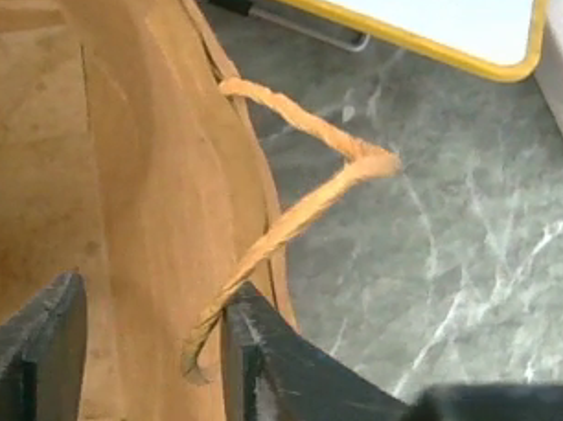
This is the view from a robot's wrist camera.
Query: From where this photo was taken, how far away is the spot at [499, 217]? In cm, please.
Result: I'd estimate 45.3 centimetres.
Query: I want to know how far the spot at [390, 352] is from the camera. In cm, please.
Result: 44.2 centimetres, roughly.
Query: quick check: the spot at [433, 2] or the spot at [429, 374] closer to cam?
Result: That would be the spot at [433, 2].
Query: Is distance camera to the spot at [540, 146] smaller than 30 centimetres?
Result: no
Query: Determine whether the spot at [6, 131] is located at a distance greater than 20 centimetres from the camera.
Result: yes
Query: what depth is the spot at [420, 273] at
In cm, please.
Result: Roughly 44.7 centimetres from the viewpoint.
